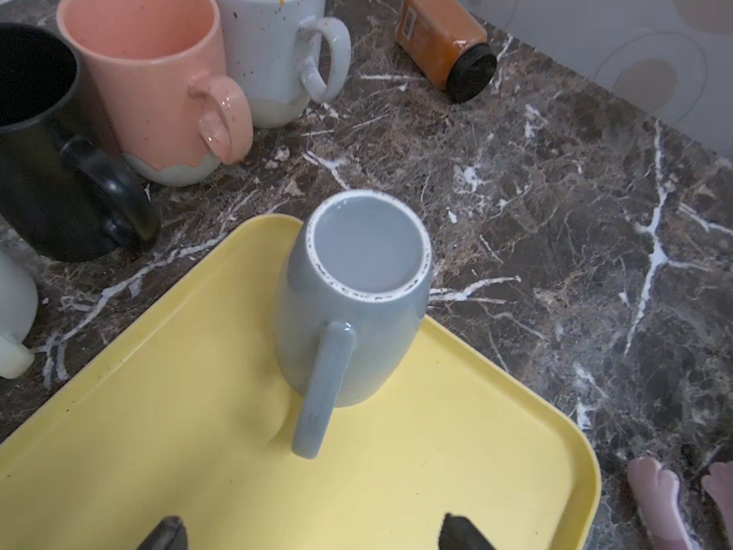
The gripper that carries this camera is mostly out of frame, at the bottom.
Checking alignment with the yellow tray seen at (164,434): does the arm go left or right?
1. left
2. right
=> 1. left
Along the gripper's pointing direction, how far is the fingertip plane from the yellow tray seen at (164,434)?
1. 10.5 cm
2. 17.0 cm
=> 1. 10.5 cm
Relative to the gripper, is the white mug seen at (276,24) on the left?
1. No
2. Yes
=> 2. Yes
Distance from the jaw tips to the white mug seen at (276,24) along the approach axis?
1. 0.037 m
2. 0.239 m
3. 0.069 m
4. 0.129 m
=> 2. 0.239 m
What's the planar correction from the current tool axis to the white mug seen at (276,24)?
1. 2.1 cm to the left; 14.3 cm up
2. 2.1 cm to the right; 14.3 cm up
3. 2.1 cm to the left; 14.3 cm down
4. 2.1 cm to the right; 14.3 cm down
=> 1. 2.1 cm to the left; 14.3 cm up
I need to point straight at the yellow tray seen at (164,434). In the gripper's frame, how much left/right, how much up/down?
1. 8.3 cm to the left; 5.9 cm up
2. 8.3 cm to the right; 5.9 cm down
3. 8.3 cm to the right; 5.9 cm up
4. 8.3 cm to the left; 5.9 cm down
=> 4. 8.3 cm to the left; 5.9 cm down
